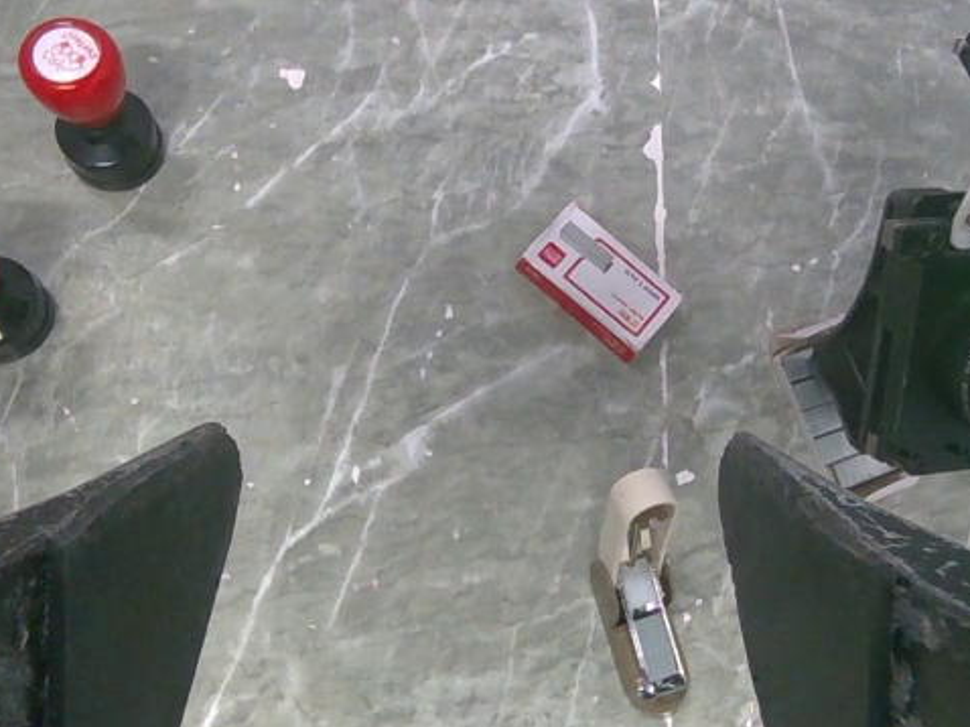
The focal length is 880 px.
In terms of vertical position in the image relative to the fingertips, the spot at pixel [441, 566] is further down.
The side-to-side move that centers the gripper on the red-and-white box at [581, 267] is 4 cm right.
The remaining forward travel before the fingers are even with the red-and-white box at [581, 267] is 20 cm.
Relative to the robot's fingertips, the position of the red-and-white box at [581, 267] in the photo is higher.
